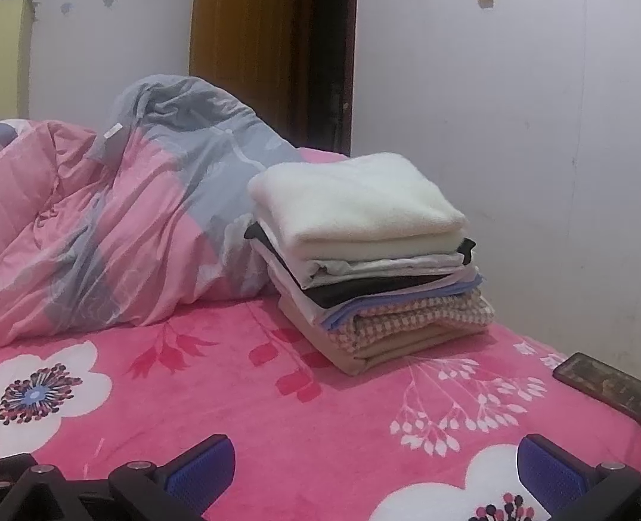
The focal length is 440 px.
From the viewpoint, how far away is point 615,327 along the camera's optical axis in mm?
1052

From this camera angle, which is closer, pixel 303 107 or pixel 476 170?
pixel 476 170

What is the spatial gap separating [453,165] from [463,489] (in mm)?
1425

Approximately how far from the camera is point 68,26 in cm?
203.7

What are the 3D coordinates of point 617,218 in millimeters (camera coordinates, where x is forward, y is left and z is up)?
(1026, -802, 146)

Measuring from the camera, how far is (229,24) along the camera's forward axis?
2273 mm

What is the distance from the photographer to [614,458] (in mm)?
337

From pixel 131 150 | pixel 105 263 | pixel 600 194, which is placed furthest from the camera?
pixel 600 194

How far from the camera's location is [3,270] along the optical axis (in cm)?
61.5

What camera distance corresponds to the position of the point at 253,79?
2.504 m

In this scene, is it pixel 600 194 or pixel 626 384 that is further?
pixel 600 194

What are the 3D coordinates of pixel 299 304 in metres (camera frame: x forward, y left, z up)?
(0.487, 0.024, -0.047)

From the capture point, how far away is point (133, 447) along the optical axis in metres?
0.378

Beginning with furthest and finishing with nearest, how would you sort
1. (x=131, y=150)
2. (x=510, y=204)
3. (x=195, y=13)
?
(x=195, y=13) > (x=510, y=204) > (x=131, y=150)

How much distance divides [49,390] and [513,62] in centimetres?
148.4

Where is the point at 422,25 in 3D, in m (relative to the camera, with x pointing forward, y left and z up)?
(1.600, -0.375, 0.972)

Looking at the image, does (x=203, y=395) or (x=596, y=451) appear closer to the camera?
(x=596, y=451)

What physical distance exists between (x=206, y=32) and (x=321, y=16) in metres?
0.689

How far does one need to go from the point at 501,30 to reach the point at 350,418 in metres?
1.397

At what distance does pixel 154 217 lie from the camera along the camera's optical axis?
2.227 ft

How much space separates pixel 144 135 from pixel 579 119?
112.4cm

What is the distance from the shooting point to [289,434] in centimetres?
39.8

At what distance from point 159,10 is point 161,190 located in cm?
221.2
